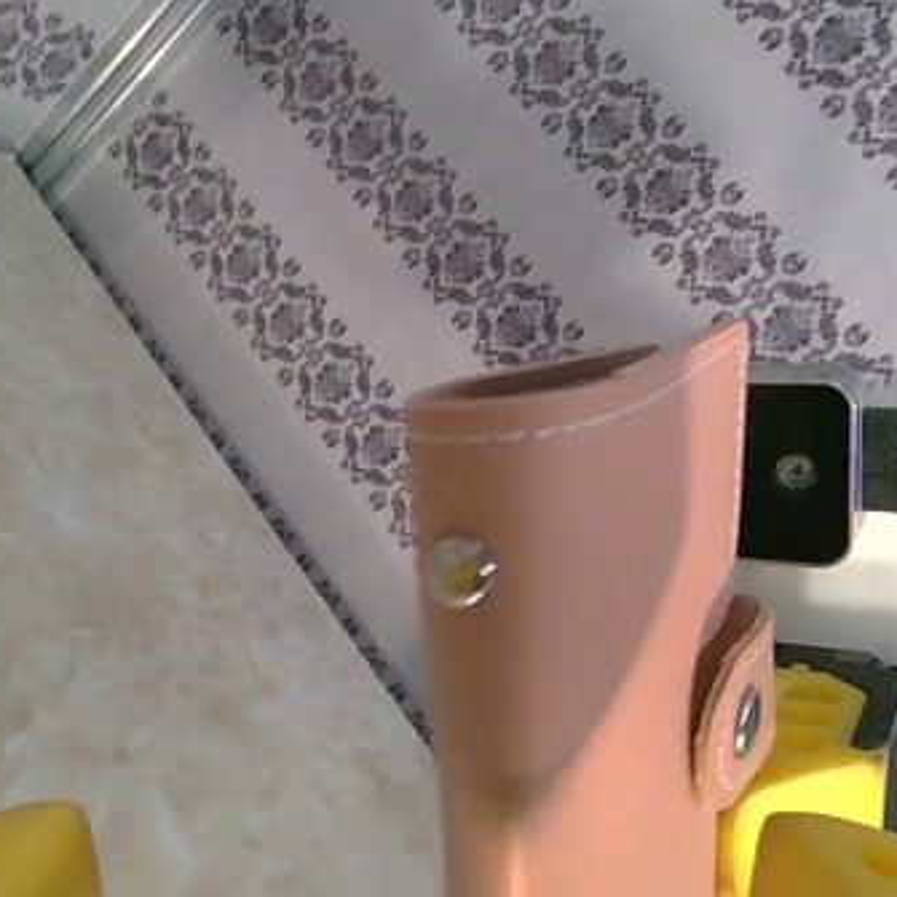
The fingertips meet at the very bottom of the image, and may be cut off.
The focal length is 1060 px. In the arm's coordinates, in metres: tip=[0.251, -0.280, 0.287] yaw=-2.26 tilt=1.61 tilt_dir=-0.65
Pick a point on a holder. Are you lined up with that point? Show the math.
Holder: at (595, 764)
Where the gripper would land if lowered vertically: below the picture
Offset right in the picture ≈ 0.017 m
Offset up in the picture ≈ 0.020 m
Picture right, in the arm's axes = (cos(yaw), sin(yaw)) = (cos(-2.26), sin(-2.26)) = (-0.636, -0.772)
Picture up, in the arm's axes = (-sin(yaw), cos(yaw)) = (0.772, -0.636)
Move = offset right * picture right + offset up * picture up = 0.017 * (-0.636, -0.772) + 0.020 * (0.772, -0.636) = (0.005, -0.026) m
New position = tip + move = (0.251, -0.280) + (0.005, -0.026) = (0.256, -0.306) m
Distance to move = sqrt(0.005^2 + (-0.026)^2) = 0.026 m
Lined up (within 0.02 m)? 0.026 >= 0.02, so no
